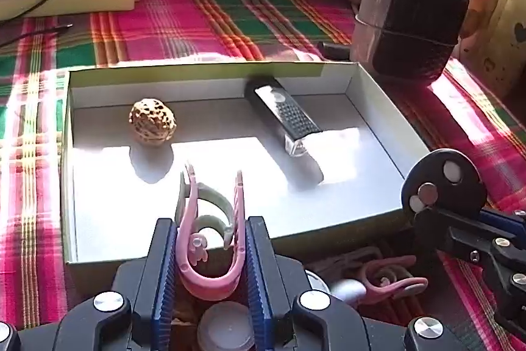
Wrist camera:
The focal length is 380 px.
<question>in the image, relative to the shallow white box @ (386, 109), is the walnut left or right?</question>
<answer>left</answer>
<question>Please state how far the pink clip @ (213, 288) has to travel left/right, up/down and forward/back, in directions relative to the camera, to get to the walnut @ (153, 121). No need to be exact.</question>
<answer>left 1 in, up 2 in, forward 5 in</answer>
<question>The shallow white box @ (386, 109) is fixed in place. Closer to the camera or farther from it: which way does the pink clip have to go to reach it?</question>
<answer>farther</answer>
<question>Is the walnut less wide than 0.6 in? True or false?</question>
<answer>false</answer>
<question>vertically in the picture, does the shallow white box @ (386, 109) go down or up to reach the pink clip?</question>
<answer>down</answer>
